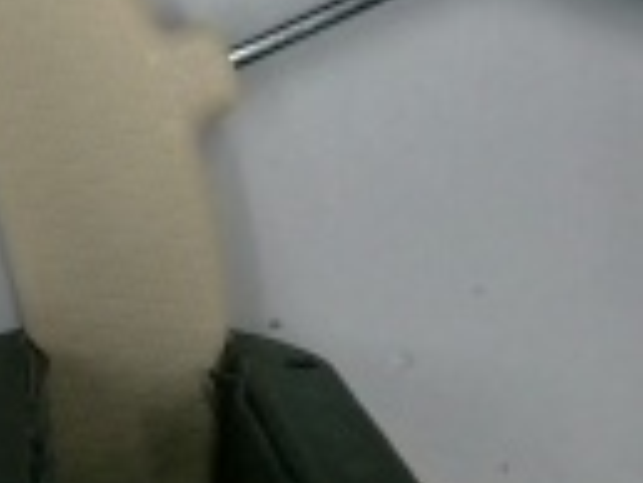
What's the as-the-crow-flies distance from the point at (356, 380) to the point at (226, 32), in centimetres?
3.7
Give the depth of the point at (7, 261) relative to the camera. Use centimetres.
8.7
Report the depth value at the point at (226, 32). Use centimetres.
10.6
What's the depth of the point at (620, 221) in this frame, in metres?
0.119
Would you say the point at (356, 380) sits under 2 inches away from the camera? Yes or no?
No
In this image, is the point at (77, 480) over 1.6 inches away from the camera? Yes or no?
Yes
